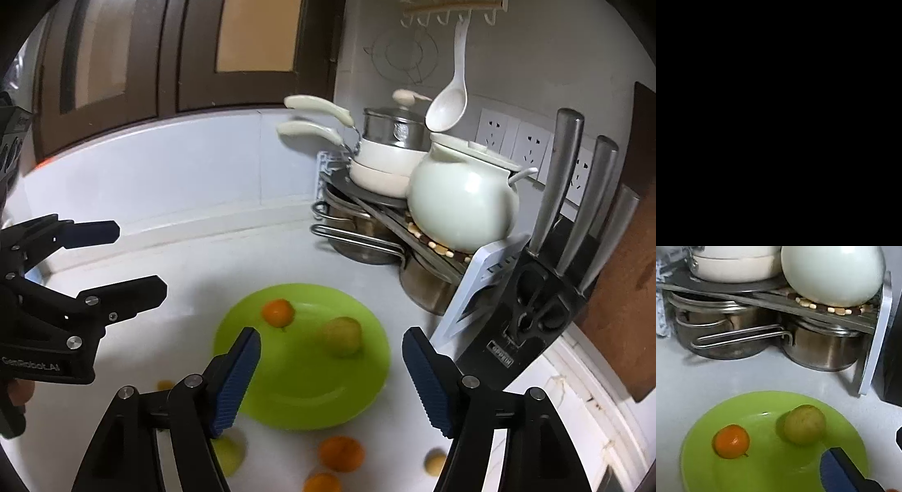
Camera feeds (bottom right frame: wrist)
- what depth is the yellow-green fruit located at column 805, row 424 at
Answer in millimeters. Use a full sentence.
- From where the picture was taken, the yellow-green fruit located at column 805, row 424 is about 334 mm away.
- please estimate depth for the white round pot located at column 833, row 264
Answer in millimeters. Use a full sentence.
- The distance between the lens and the white round pot located at column 833, row 264 is 342 mm.
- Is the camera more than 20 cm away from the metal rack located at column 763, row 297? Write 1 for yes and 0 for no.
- 1
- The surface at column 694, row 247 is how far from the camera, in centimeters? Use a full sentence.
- In this image, the depth of the surface at column 694, row 247 is roughly 42.5 cm.
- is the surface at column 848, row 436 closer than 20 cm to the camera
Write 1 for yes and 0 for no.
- 0
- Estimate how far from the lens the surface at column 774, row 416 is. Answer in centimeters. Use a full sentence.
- From the viewpoint of this photo, the surface at column 774, row 416 is 38.7 cm away.
